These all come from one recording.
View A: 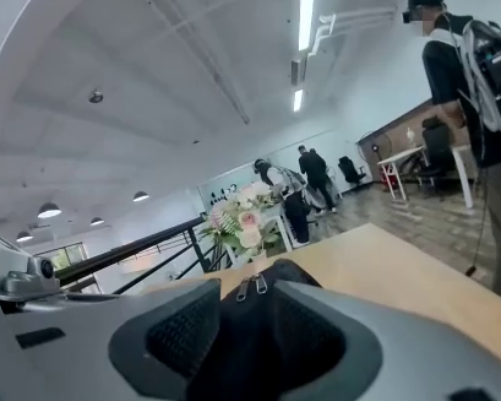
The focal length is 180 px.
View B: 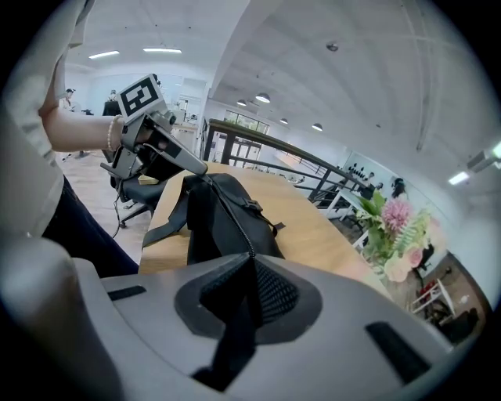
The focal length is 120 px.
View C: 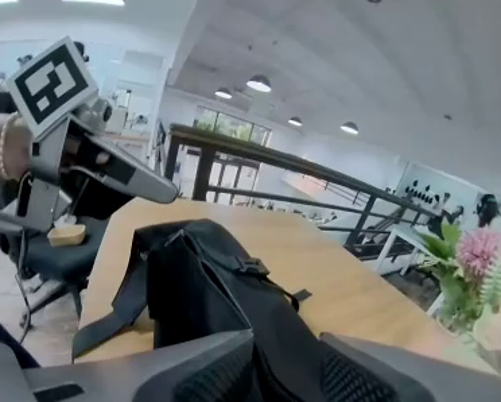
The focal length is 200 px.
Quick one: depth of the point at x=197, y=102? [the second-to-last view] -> 3.86 metres
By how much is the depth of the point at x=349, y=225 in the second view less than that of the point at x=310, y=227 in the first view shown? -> 1.26 metres
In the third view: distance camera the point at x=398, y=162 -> 5.02 metres
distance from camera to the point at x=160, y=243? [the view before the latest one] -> 0.23 metres
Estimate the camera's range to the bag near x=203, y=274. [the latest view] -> 0.20 metres
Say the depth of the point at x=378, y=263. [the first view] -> 0.42 metres
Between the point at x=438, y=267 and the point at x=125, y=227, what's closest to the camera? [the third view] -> The point at x=438, y=267
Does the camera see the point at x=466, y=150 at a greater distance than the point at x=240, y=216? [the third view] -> Yes
